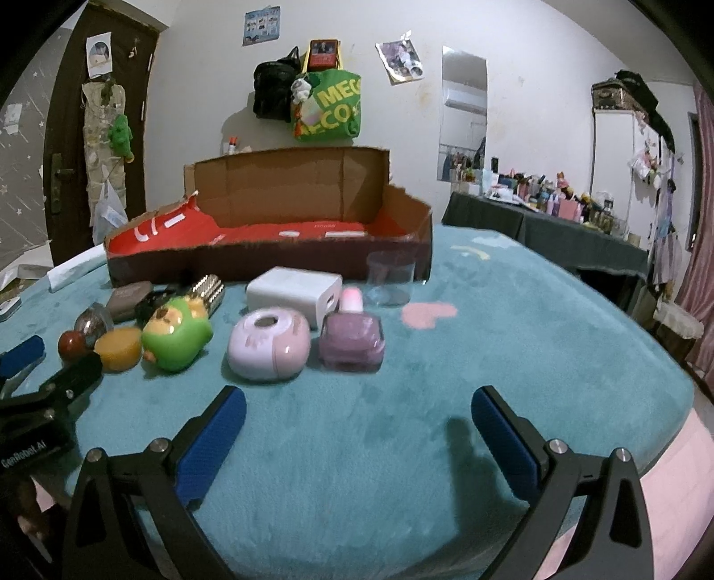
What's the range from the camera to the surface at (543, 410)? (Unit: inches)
4.5 inches
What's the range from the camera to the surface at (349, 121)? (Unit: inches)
42.2 inches
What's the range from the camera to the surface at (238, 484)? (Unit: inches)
3.2 inches
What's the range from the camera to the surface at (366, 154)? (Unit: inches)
16.4 inches
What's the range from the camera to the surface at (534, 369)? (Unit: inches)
5.7 inches
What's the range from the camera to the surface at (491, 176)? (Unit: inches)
49.0 inches
